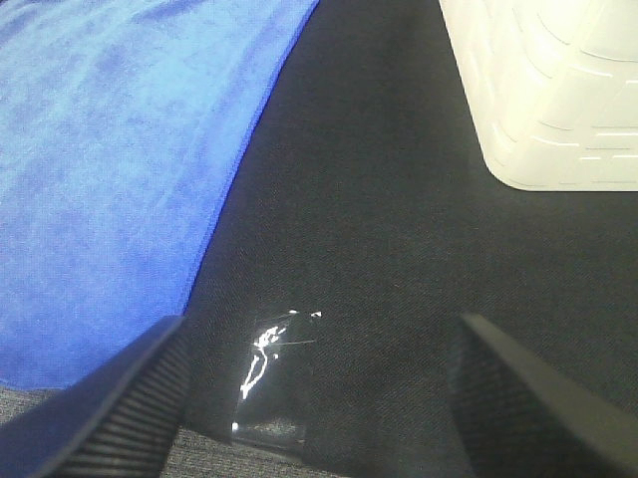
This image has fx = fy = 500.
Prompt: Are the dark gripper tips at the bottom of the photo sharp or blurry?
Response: Blurry

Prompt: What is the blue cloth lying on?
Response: a black surface

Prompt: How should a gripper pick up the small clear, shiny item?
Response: Pinch it gently by its edges, since it is see-through and its outline is hard to make out.

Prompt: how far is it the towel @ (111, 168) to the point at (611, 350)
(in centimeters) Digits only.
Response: 40.1

